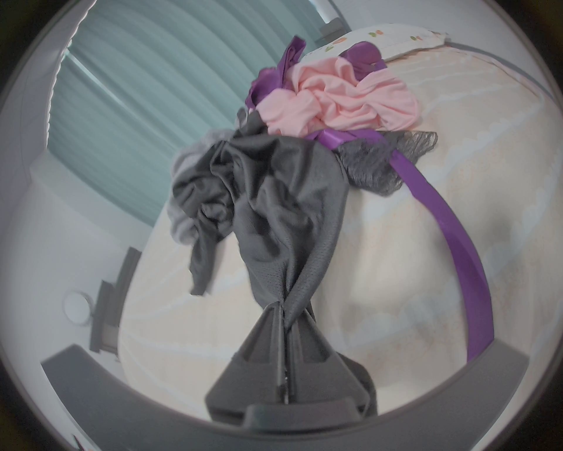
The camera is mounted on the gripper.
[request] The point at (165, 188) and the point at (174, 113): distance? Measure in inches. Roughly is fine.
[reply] ~38 inches
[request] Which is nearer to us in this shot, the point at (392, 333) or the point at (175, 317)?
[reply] The point at (392, 333), it seems.
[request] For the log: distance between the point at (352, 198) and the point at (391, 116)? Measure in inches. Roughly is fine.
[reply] Roughly 4 inches in a straight line.
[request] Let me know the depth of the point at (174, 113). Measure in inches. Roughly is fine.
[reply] Maybe 39 inches.
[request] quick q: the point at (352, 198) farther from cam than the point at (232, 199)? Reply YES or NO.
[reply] NO
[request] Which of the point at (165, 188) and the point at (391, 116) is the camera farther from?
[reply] It would be the point at (165, 188).
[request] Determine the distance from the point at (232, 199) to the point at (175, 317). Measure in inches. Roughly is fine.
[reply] Approximately 9 inches.
